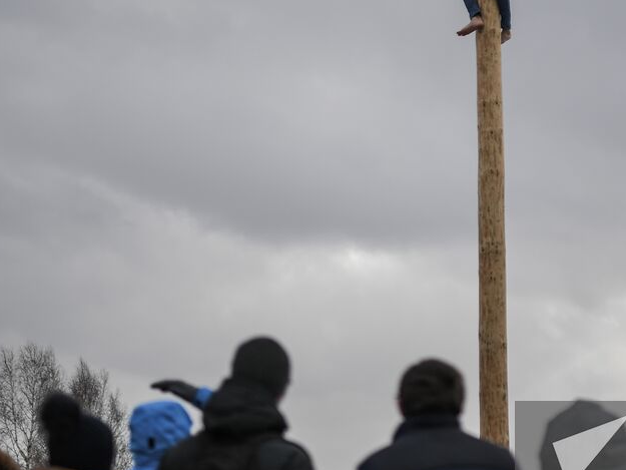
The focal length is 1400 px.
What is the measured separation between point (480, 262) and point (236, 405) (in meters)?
6.71

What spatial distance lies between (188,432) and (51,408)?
0.91 metres

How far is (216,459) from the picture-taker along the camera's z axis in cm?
554

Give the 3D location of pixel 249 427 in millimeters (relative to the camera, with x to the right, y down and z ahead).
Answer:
(-240, 746, 5548)

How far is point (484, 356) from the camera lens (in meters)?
11.9

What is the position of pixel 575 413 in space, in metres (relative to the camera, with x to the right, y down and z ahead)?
(1.04, 0.71, 5.52)

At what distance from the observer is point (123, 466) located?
4267cm

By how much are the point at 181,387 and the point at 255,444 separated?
41.8 inches

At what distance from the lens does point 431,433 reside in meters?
5.44

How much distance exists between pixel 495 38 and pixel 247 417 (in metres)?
7.47

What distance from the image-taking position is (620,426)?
555cm

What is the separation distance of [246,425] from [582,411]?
1318 millimetres

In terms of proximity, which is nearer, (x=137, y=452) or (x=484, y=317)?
(x=137, y=452)

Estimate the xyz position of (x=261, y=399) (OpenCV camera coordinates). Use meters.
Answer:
(-0.20, 0.65, 5.64)

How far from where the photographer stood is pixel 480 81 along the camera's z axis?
40.5 ft

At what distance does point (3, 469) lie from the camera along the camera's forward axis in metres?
6.66

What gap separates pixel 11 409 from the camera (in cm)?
4671

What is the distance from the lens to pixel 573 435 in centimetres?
550

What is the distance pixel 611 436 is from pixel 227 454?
1.51 metres
